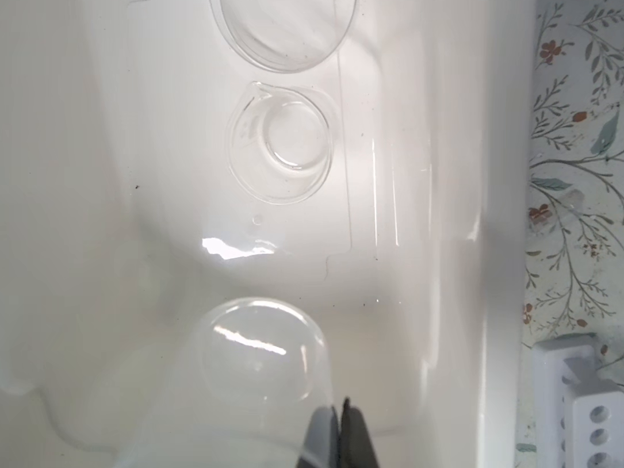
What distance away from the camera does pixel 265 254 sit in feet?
0.989

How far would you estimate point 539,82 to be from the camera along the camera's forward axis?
24.7 centimetres

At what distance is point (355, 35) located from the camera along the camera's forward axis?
0.247 metres

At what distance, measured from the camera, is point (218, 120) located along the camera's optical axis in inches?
10.74

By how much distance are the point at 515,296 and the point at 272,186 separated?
0.201m

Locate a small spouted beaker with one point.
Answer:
(282, 141)

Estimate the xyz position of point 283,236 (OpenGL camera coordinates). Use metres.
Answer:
(-0.020, -0.001, -0.296)

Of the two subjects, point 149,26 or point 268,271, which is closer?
point 149,26

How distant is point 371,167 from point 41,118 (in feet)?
0.674

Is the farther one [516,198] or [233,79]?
[233,79]

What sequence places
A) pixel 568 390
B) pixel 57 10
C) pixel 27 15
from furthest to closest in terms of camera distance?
pixel 568 390, pixel 57 10, pixel 27 15

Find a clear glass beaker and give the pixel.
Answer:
(237,410)

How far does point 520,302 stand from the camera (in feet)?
0.367

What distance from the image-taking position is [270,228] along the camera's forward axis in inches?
11.61

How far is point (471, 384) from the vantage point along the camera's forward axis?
0.411ft

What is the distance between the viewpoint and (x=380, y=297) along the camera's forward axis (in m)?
0.304

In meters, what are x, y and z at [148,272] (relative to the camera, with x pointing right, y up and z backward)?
(-0.126, -0.027, -0.313)

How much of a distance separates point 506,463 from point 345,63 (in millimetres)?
222

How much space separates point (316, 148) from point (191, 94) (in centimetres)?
9.2
